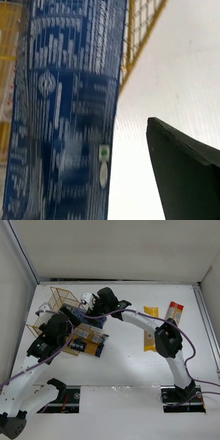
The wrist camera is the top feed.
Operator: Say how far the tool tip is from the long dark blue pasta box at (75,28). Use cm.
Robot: approx. 5.5 cm
